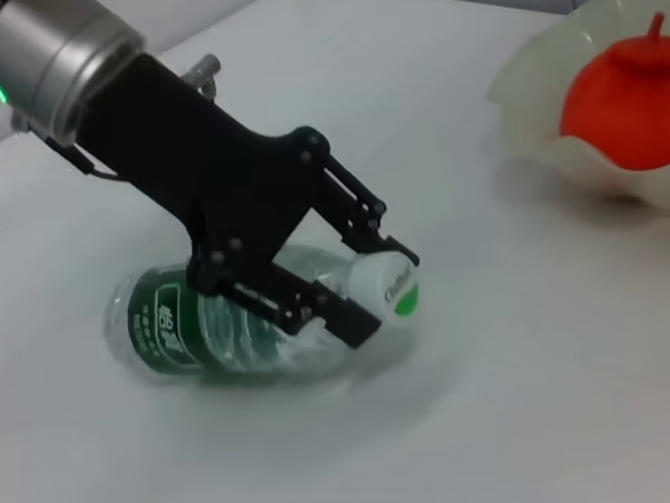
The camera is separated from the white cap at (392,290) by 389 millimetres.
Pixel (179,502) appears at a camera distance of 406 millimetres.
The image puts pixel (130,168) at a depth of 362 millimetres.
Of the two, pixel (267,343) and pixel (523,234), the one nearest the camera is pixel (267,343).
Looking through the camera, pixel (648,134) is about 448 millimetres away.
